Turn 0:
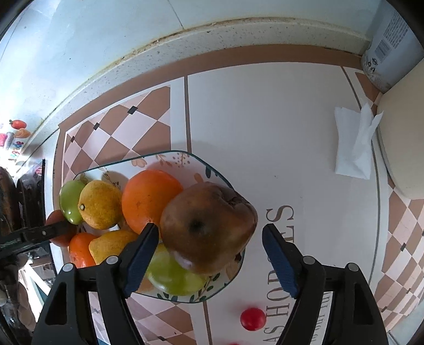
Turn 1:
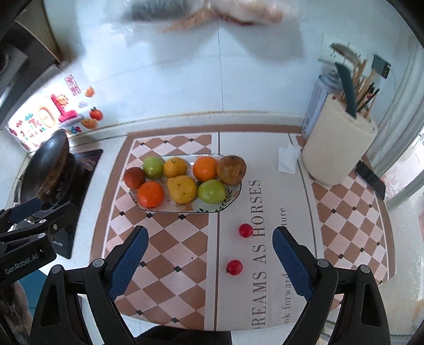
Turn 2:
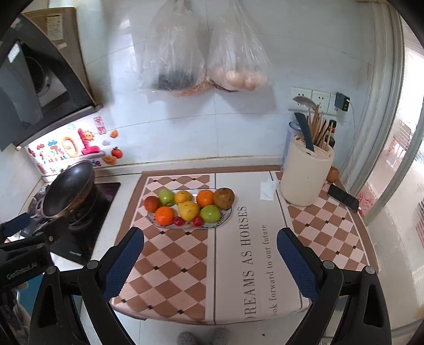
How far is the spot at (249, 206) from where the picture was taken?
It's roughly 55.3 cm from the lens.
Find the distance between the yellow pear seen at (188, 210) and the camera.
I'd estimate 47.9 cm.
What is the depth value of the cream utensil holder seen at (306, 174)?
The depth is 44.9 cm.
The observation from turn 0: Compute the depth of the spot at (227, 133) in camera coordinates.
Estimated at 17.7 cm.
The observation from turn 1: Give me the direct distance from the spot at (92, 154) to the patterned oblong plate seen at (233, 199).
About 54.0 cm, straight-line.
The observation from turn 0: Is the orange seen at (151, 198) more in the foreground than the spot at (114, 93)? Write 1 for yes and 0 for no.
1
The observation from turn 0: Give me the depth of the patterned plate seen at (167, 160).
Somewhere near 16.1 cm.
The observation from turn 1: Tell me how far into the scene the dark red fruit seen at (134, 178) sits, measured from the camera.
That's 36.6 cm.
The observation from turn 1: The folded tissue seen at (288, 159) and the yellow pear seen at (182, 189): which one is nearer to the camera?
The yellow pear, by the look of it.
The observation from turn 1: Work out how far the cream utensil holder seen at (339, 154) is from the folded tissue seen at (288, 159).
I'd say 14.3 cm.
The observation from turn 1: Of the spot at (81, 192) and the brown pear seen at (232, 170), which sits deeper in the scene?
That's the spot at (81, 192).
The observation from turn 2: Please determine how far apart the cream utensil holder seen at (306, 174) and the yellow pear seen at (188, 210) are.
36.8 cm or so.
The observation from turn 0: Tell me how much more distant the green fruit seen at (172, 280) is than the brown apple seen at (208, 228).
by 3.5 cm
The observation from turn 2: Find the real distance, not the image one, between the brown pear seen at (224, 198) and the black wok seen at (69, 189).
approx 69.1 cm
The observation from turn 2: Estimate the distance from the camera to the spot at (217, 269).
It's about 39.9 cm away.
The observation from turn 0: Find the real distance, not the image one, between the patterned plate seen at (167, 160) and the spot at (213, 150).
approx 4.9 cm
